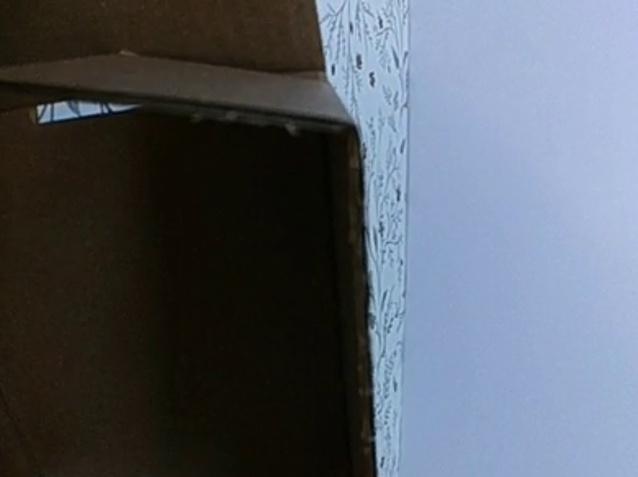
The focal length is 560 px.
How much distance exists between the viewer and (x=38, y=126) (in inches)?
4.50

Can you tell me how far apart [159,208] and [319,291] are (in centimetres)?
3.9

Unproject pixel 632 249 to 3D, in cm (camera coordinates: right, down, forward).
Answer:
(34.4, 0.8, 54.9)

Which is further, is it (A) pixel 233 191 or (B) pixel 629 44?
(B) pixel 629 44

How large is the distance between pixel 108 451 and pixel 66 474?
24 millimetres

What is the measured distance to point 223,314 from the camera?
12.4 cm

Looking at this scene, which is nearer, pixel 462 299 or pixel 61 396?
pixel 61 396

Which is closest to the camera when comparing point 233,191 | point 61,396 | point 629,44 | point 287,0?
point 287,0

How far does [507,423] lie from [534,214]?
24.8 cm

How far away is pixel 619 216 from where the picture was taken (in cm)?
55.5

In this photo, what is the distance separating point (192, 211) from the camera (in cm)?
11.6

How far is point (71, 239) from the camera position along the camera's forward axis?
0.122m

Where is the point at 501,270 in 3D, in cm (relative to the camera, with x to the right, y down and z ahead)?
(20.6, 3.5, 60.7)

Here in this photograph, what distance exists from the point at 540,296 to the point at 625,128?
216 mm

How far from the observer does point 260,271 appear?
119 mm

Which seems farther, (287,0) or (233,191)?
(233,191)

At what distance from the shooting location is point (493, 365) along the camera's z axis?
2.009 feet

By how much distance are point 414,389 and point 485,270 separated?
0.168 meters

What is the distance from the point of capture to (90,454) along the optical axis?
0.146 meters

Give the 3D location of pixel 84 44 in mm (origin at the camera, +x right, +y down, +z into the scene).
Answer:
(-43, -35, 91)

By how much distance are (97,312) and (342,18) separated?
37.0cm

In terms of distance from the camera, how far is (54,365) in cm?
13.6

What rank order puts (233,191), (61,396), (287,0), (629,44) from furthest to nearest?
(629,44) > (61,396) > (233,191) > (287,0)
